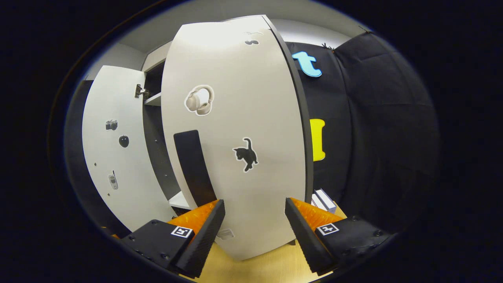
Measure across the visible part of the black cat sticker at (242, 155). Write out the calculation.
Real size ≈ 3.9 cm
Edges: (236, 158), (254, 151)
Apparent size = √((254 − 236)² + (158 − 151)²) = 19 px
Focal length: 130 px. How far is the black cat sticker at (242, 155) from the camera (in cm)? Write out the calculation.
Depth = focal length × real size / apparent size = 130 × 3.9 / 19 = 26.7 cm
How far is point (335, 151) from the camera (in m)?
0.708
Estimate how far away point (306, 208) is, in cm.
10.4
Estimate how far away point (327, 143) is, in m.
0.698
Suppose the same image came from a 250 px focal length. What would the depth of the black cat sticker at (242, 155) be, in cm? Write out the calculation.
Depth = focal length × real size / apparent size = 250 × 3.9 / 19 = 51.3 cm
